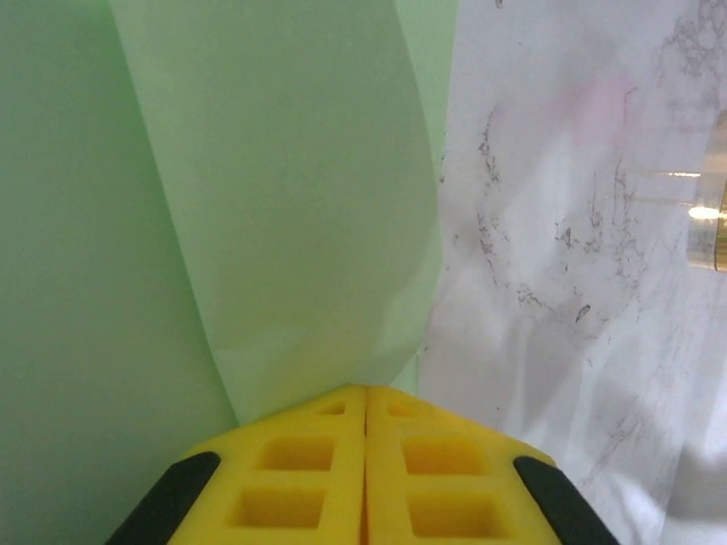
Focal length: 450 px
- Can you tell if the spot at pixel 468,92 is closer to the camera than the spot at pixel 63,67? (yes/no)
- No.
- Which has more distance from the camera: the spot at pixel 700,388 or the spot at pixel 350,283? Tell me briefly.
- The spot at pixel 700,388 is deeper.
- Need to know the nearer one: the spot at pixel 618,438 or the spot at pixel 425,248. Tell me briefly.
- Pretty sure it's the spot at pixel 425,248.
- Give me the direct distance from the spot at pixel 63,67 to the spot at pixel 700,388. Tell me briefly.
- I'd say 641 millimetres.
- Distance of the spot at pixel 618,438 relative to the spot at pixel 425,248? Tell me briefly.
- Best guess: 253 millimetres.
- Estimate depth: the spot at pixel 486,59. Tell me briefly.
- It's roughly 105 millimetres from the lens.
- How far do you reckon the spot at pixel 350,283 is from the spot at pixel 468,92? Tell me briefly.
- Best guess: 56 millimetres.
